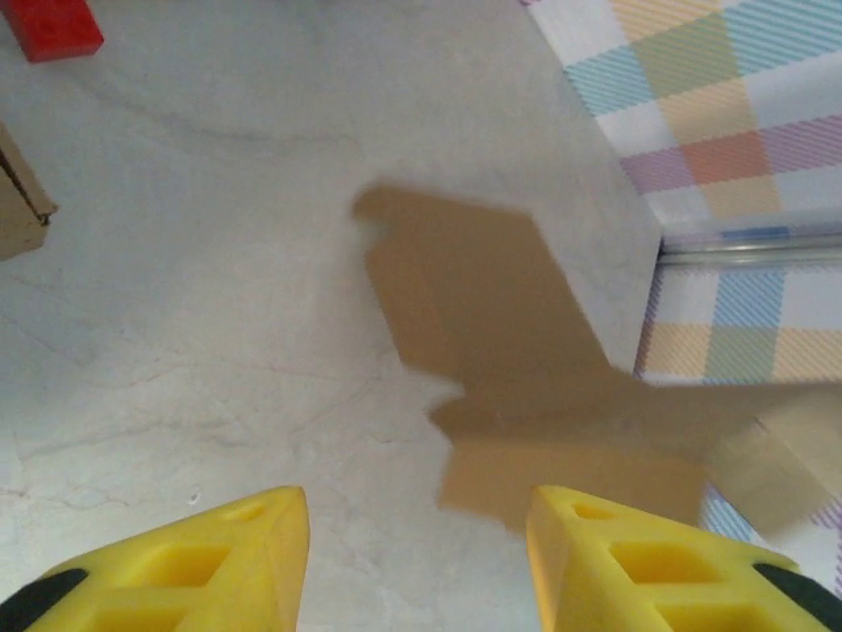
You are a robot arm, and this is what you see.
Prompt: Should the robot move its gripper left or right to get away from the red block at <54, 29>?
Response: Right

Prompt: Determine whether the box at <28, 210> must be displaced right or left in the image frame to align with the gripper.
Response: Right

Prompt: Should the box at <28, 210> go down or up in the frame in order to reach the red block at <54, 29>?
Response: Up

